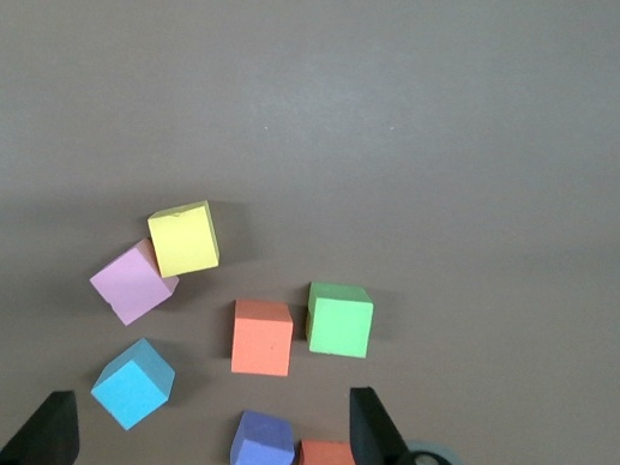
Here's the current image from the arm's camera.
1. Turn the photo upside down with a half-turn. Is the orange block @ [262, 322] then to the left or right of the purple block @ [131, 284]?
Left
2. After mirroring the image left-to-right, would the purple block @ [131, 284] sit to the left or right of the green cube @ [339, 320]?
Right
3. Would tapping the light blue block @ [134, 385] from the left move it closer to the middle of the image?
Yes
4. Would a sideways shift to the camera's left take the gripper away from or toward the green cube @ [339, 320]?
Away from
5. Sorting the purple block @ [131, 284] and the light blue block @ [134, 385] by pixel row counted from the top, largest first, which ends up first in the list: the light blue block @ [134, 385] or the purple block @ [131, 284]?
The light blue block
